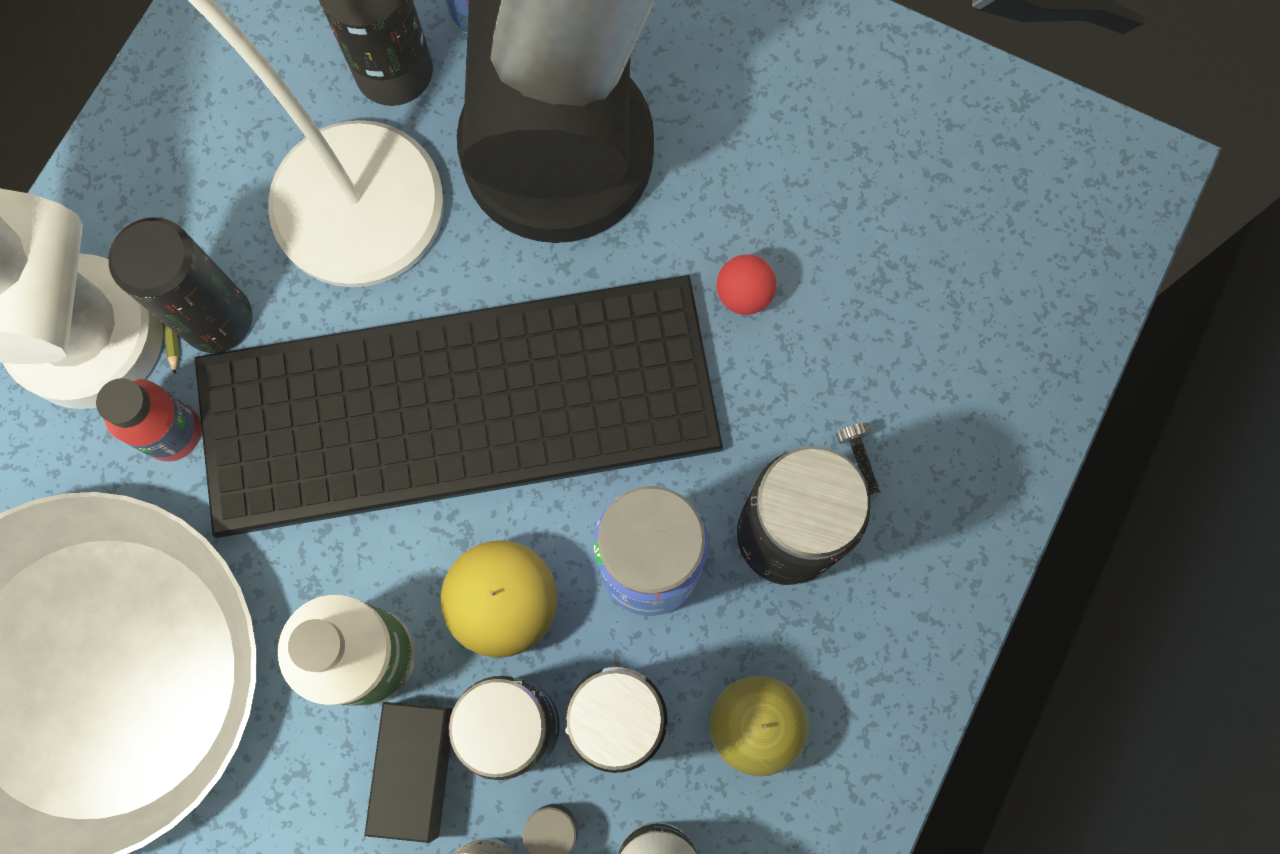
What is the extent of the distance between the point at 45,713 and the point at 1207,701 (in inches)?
28.66

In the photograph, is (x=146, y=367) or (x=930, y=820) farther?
(x=930, y=820)

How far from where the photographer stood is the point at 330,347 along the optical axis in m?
0.908

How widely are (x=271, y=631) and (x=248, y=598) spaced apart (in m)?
0.028

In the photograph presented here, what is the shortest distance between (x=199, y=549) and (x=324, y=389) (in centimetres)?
13.8

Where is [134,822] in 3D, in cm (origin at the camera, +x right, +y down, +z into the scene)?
(-32.9, 25.7, 83.5)

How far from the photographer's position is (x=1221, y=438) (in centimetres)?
86.1

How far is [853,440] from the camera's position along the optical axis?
2.937ft

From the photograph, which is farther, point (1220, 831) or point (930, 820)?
point (930, 820)

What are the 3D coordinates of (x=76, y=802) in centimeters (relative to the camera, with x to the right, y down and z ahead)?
(-37.5, 25.0, 85.3)

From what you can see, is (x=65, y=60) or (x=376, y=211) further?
(x=65, y=60)

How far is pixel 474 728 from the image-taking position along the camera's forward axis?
759mm

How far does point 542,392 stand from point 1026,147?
0.407 m

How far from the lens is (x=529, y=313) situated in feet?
2.996

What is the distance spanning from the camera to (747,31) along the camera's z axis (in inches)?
38.59

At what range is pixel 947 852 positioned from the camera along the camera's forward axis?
3.349 ft

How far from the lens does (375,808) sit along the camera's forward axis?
2.673ft

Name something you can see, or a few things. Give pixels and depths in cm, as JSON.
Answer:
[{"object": "bolt", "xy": [860, 453], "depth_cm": 89.2}, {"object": "ball", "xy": [746, 284], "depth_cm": 89.2}]
